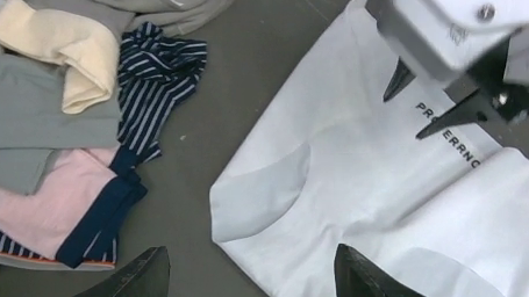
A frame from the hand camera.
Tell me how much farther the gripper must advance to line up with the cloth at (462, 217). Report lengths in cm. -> 14.0 cm.
